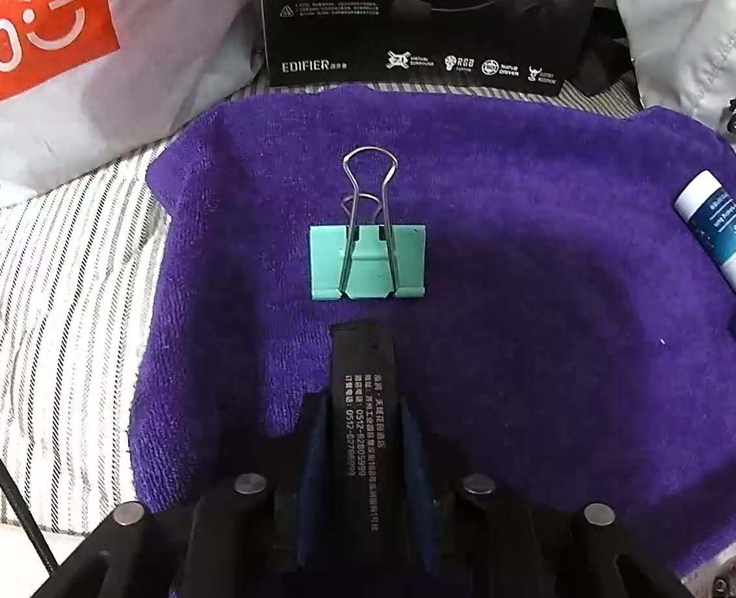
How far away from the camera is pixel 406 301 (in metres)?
0.147

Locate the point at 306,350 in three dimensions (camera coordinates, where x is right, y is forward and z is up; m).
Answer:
(-0.021, 0.136, -0.018)

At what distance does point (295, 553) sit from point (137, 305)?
125mm

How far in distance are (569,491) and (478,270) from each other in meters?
0.093

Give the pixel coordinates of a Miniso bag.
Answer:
(31, 30)

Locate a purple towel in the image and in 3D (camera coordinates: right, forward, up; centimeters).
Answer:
(532, 311), at (6.5, 14.9, -0.5)

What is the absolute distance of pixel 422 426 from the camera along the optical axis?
0.101 m

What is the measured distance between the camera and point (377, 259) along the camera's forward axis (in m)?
0.140

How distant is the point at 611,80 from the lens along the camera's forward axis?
0.262 meters

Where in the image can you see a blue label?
(726,236)

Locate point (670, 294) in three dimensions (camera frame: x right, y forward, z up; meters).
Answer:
(0.153, 0.159, 0.003)

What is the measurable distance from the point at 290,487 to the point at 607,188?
0.215m

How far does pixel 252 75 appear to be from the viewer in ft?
0.702

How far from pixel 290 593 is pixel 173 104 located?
0.226 metres

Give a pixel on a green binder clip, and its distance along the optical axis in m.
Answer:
[367,261], 0.140 m

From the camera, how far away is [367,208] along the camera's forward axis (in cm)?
16.8

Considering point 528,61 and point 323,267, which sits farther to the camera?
point 528,61

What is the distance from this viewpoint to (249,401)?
122 millimetres

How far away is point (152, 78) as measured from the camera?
0.499 ft

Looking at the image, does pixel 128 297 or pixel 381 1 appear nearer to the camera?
pixel 128 297
